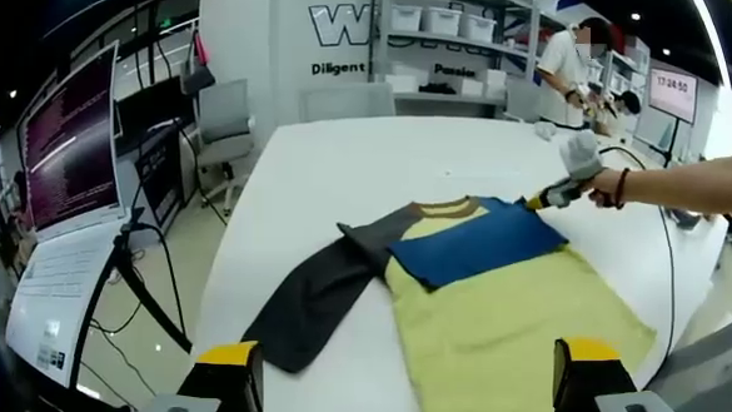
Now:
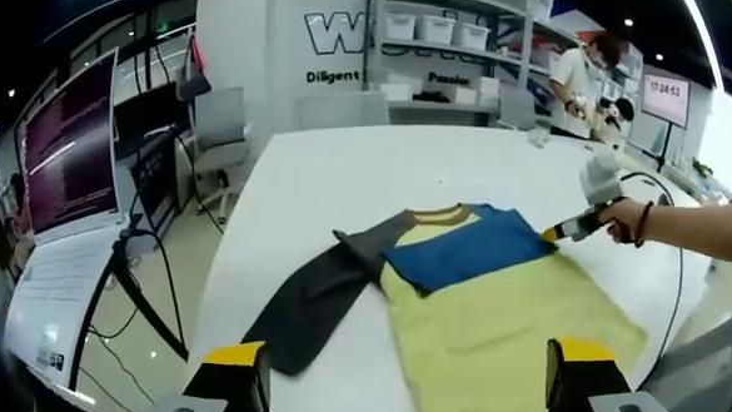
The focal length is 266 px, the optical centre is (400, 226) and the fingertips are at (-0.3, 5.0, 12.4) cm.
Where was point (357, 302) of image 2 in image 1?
[361, 297]
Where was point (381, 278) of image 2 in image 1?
[385, 273]
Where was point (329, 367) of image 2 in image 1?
[332, 364]
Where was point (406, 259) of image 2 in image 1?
[411, 253]
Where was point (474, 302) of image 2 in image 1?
[481, 298]
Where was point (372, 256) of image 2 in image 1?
[377, 249]
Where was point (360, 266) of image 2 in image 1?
[365, 260]
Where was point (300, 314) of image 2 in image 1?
[303, 310]
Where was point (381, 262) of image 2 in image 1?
[386, 256]
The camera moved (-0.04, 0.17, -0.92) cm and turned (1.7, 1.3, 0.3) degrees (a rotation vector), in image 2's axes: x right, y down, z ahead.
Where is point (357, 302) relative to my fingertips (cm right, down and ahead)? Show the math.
Same point in image 1: (361, 297)
Lens distortion: small
Without the rotation = (361, 297) rotated by (-1.7, -1.3, -0.3) degrees = (355, 306)
Disparity in y = 306 - 302 = 4 px, too small to triangulate
Estimated depth: about 32.8 cm
Right of the camera: about -5.5 cm
Down from the camera: about 9.6 cm
From the fingertips = (right, down, depth) - fingertips = (-5.5, 9.6, 32.8) - (-0.3, 5.0, 12.4) = (-5.2, 4.6, 20.4) cm
If I closed now, would that point be between the fingertips? no
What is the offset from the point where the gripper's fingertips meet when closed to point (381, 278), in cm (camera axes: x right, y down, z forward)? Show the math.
Same point in image 1: (385, 273)
Lens distortion: small
Without the rotation = (385, 273) rotated by (-1.7, -1.3, -0.3) degrees = (379, 281)
Disparity in y = 281 - 278 = 3 px, too small to triangulate
Estimated depth: about 34.6 cm
Right of the camera = (x - centre x) * depth / focal length = (381 - 400) * 34.6 / 266 = -2.5 cm
Down from the camera = (y - centre y) * depth / focal length = (278 - 226) * 34.6 / 266 = 6.8 cm
From the fingertips = (right, down, depth) - fingertips = (-2.5, 6.8, 34.6) - (-0.3, 5.0, 12.4) = (-2.2, 1.8, 22.2) cm
If I closed now, would that point be between the fingertips? no
